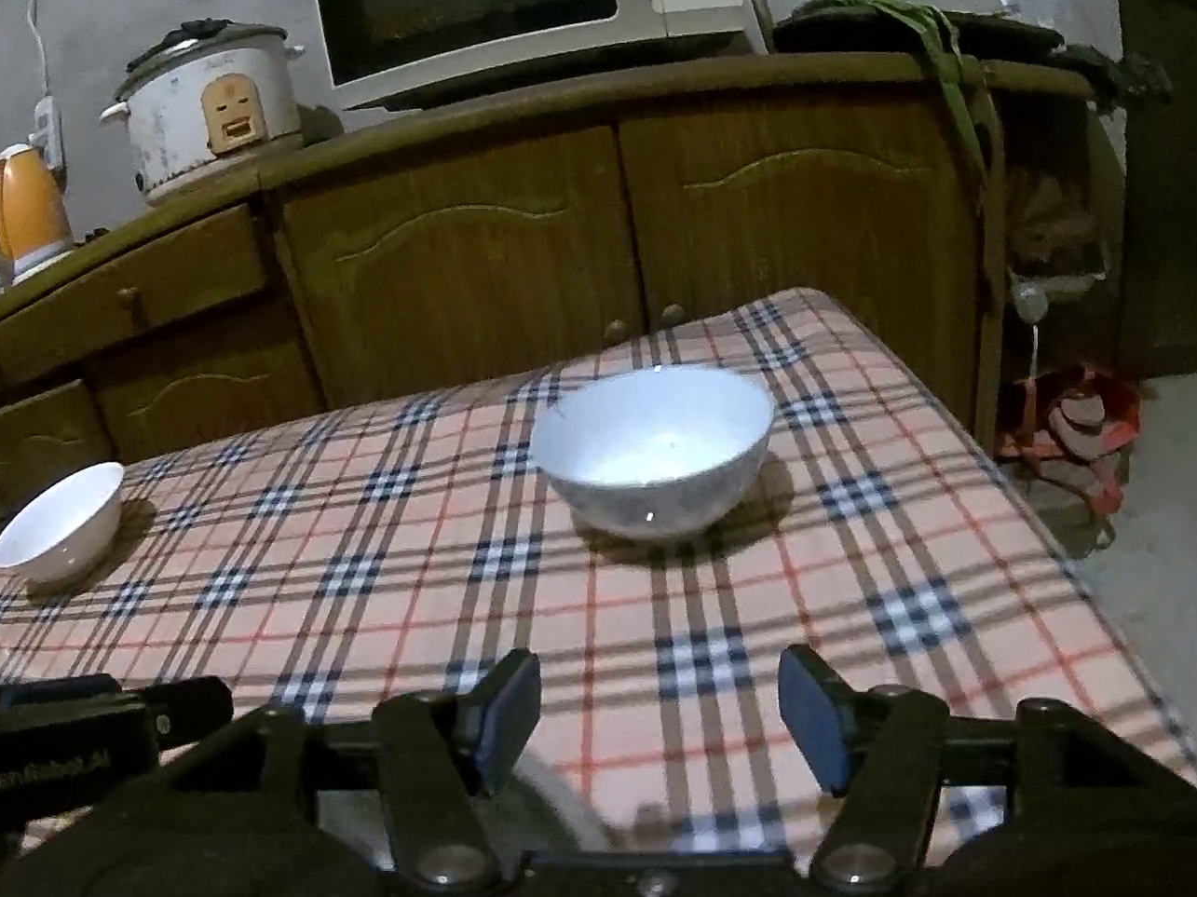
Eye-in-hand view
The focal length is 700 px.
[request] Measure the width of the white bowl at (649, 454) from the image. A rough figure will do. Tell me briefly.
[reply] Just about 12 centimeters.
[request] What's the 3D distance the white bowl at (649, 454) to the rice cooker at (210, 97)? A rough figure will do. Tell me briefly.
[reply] Straight line: 82 centimeters.
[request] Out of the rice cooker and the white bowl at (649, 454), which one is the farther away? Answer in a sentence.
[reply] The rice cooker lies farther out.
